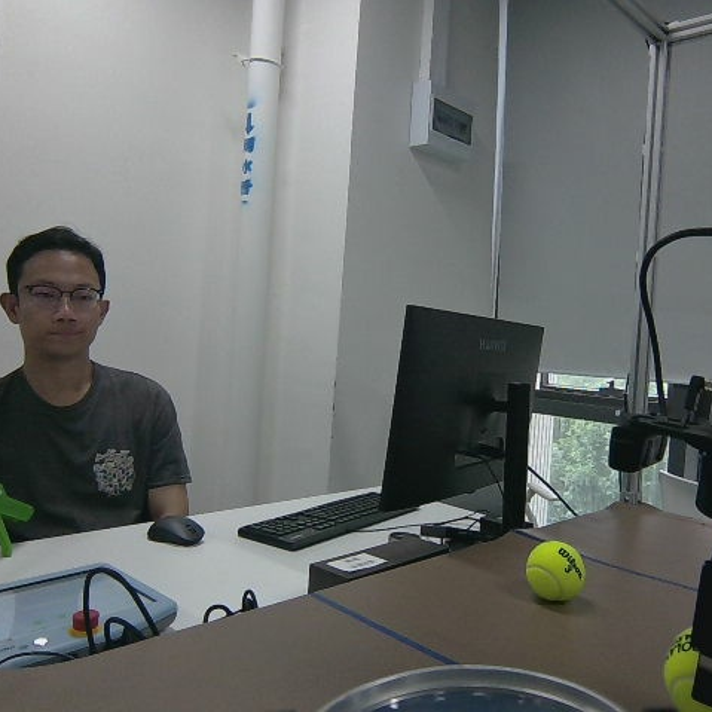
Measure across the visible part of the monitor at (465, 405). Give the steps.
Physical span ≈ 31.5 cm
Opposite edges: (453, 496), (478, 316)
Apparent span = √((478 − 453)² + (496 − 316)²) = 182 px
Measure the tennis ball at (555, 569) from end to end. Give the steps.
Physical span ≈ 6.7 cm
Opposite edges: (555, 541), (555, 601)
Apparent span = 601 − 541 = 60 px
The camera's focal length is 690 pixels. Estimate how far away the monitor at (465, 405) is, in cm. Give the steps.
Distance = focal length × physical span ÷ apparent span = 690 × 31.5 ÷ 182 = 119.4 cm
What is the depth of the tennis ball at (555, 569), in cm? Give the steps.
Distance = focal length × physical span ÷ apparent span = 690 × 6.7 ÷ 60 = 77.0 cm
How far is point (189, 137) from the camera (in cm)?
248.2
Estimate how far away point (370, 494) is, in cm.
166.4
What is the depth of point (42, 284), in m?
1.322
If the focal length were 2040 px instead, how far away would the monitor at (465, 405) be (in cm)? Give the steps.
Distance = focal length × physical span ÷ apparent span = 2040 × 31.5 ÷ 182 = 353.1 cm
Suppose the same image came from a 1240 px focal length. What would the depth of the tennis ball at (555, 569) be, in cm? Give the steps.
Distance = focal length × physical span ÷ apparent span = 1240 × 6.7 ÷ 60 = 138.5 cm
